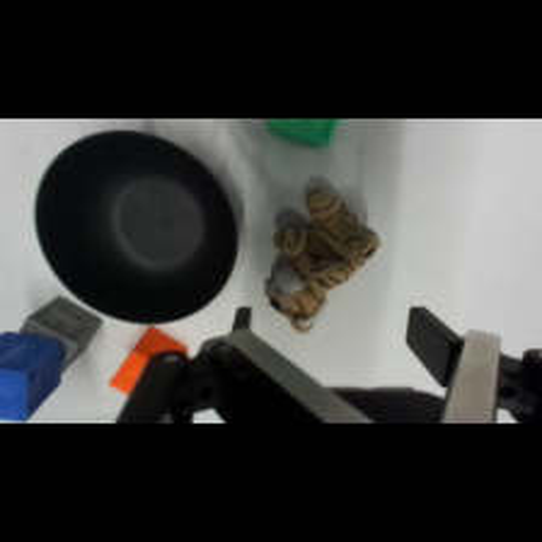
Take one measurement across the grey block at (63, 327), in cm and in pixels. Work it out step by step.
Actual span ≈ 6.2 cm
Opposite edges: (43, 308), (83, 347)
Span in pixels = sqrt((83 - 43)^2 + (347 - 308)^2) = 56 px
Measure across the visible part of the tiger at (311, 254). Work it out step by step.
Actual span ≈ 11.9 cm
Opposite edges: (270, 302), (350, 211)
Span in pixels = sqrt((350 - 270)^2 + (302 - 211)^2) = 121 px
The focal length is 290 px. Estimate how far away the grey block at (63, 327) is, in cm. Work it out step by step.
Distance = focal length * actual span / span in pixels = 290 * 6.2 / 56 = 32.1 cm
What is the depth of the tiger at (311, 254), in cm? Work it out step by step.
Distance = focal length * actual span / span in pixels = 290 * 11.9 / 121 = 28.5 cm
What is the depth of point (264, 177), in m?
0.299
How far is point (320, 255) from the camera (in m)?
0.284
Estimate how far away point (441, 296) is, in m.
0.345
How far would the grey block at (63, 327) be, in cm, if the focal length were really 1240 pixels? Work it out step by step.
Distance = focal length * actual span / span in pixels = 1240 * 6.2 / 56 = 137.3 cm
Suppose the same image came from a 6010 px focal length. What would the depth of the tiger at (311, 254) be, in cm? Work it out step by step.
Distance = focal length * actual span / span in pixels = 6010 * 11.9 / 121 = 591.1 cm
